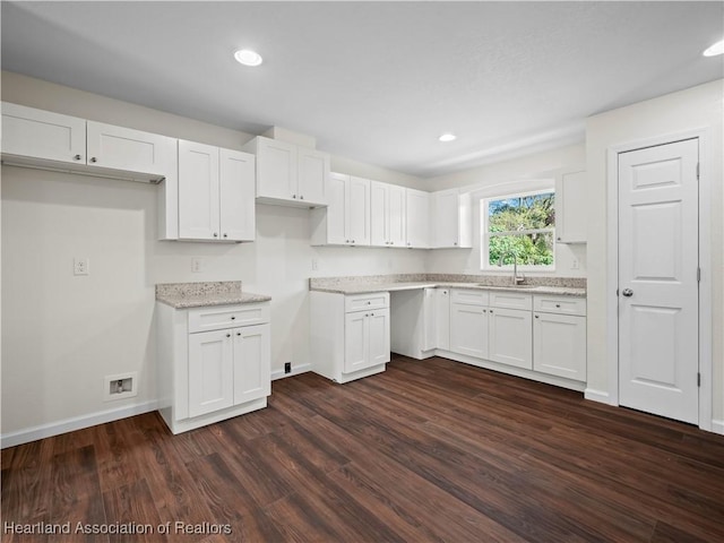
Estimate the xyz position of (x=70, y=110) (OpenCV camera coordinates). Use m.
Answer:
(-2.08, -1.15, 2.52)

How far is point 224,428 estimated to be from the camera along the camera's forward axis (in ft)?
8.40

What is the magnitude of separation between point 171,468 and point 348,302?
1.92 m

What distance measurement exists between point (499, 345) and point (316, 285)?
2068 mm

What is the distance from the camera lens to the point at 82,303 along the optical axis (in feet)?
8.38

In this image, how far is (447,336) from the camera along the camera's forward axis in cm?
429

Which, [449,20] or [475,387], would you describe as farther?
[475,387]

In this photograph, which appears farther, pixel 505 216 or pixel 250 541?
pixel 505 216

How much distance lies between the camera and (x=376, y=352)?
3.73 metres

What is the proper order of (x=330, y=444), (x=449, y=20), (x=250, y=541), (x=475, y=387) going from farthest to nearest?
(x=475, y=387)
(x=330, y=444)
(x=449, y=20)
(x=250, y=541)

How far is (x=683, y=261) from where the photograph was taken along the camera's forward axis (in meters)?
2.58

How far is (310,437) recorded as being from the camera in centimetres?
241

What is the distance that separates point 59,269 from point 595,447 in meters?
3.79

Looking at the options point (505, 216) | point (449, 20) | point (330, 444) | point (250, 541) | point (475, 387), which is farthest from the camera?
point (505, 216)

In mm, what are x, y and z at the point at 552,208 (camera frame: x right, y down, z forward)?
(2208, -727, 4094)

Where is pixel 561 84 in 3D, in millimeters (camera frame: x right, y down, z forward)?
(1412, -1324, 2498)

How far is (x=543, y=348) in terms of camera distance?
341 cm

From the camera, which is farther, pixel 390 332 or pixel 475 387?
pixel 390 332

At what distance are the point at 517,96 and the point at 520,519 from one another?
8.97 feet

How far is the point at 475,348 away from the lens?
13.1 feet

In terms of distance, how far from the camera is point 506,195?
4.48 meters

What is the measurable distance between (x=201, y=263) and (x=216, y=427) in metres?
1.36

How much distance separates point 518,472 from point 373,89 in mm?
2661
